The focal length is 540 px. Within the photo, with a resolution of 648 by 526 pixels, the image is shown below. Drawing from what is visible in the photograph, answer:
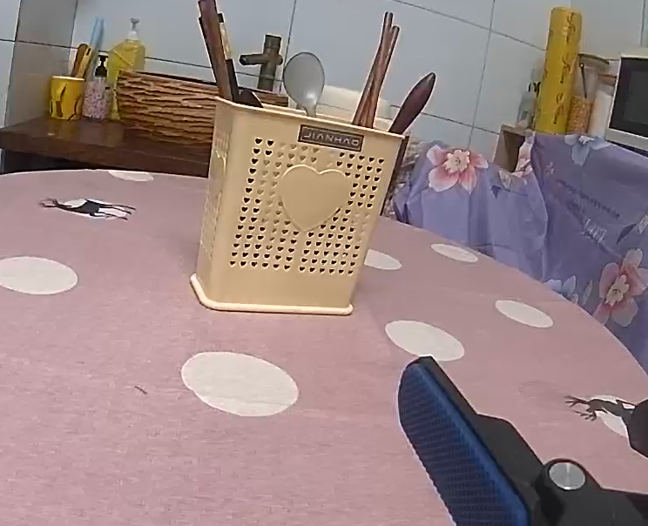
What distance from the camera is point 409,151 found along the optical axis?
122.9 cm

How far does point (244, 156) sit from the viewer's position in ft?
1.199

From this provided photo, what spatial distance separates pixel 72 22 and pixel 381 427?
136.6 cm

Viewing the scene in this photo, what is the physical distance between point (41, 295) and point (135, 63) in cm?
109.6

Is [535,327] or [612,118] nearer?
[535,327]

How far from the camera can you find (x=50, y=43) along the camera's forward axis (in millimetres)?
1091

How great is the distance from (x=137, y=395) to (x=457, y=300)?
1.259 ft

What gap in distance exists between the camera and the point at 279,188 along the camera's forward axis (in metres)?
0.385

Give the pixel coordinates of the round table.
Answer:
[96,439]

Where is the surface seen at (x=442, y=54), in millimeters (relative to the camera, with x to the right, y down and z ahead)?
(373, -588, 1461)

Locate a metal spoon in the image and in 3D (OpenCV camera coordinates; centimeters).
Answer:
(305, 82), at (-1.1, -13.6, 39.2)

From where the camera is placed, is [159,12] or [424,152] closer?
[424,152]

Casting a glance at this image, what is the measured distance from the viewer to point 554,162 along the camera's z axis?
1.275 m

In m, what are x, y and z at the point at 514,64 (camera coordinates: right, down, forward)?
(0.620, -0.580, 1.510)

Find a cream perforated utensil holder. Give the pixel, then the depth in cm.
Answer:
(296,221), 40.3 cm

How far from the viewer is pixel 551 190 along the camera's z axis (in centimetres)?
127.3

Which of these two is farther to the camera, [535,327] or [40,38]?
[40,38]

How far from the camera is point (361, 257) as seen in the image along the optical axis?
444 millimetres

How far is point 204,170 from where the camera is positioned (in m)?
0.977

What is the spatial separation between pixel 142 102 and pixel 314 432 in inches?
34.84
